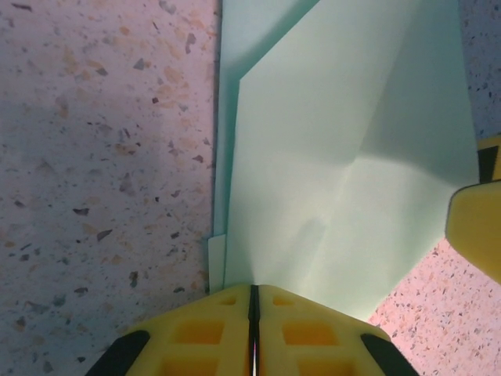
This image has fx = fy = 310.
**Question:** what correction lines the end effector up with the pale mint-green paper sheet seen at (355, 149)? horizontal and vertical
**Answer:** right 3.4 cm; up 3.7 cm

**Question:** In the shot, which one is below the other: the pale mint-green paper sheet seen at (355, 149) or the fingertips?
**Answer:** the fingertips

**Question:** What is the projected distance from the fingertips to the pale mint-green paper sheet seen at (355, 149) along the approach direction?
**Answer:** about 3.2 cm

